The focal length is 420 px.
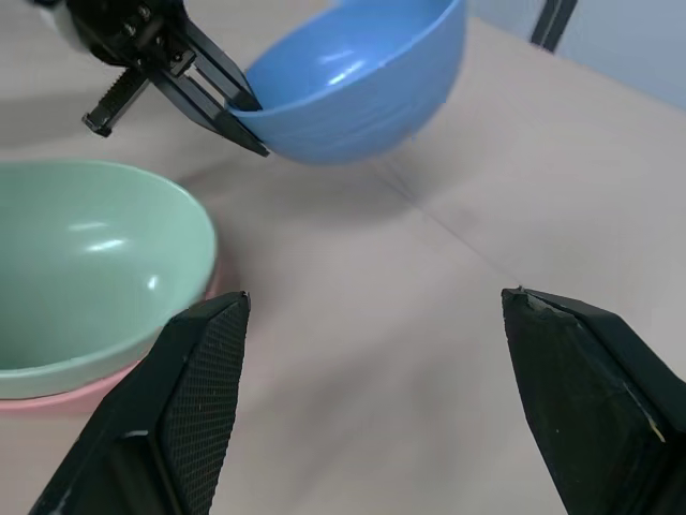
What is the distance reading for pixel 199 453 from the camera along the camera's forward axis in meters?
0.068

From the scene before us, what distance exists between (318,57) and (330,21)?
0.080 feet

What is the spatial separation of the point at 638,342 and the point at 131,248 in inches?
9.87

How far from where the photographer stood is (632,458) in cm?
5.8

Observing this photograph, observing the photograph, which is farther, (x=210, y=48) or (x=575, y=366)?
(x=210, y=48)

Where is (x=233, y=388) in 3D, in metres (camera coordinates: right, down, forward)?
(-0.022, 0.027, 0.087)

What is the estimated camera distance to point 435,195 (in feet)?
1.188

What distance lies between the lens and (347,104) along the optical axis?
0.650 ft

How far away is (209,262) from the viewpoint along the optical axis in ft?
0.673

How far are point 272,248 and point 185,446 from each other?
0.771 ft

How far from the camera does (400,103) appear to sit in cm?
20.7

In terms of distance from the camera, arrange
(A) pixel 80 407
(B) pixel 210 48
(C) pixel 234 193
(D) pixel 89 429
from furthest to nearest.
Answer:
(C) pixel 234 193
(B) pixel 210 48
(A) pixel 80 407
(D) pixel 89 429

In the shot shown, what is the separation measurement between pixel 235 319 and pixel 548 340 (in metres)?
0.062

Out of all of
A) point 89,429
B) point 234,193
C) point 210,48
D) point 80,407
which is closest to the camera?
point 89,429

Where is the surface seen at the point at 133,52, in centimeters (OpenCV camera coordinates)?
(-10.5, -10.5, 21.4)

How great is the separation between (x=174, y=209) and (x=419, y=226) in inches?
7.28

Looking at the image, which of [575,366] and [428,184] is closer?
[575,366]

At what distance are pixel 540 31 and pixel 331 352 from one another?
0.765 metres

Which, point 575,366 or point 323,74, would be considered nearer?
point 575,366

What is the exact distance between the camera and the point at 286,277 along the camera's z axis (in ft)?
0.916

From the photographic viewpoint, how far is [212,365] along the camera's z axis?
0.247 ft

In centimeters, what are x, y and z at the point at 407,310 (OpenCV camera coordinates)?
(4.6, 3.5, 27.4)

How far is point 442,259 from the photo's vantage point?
0.313m
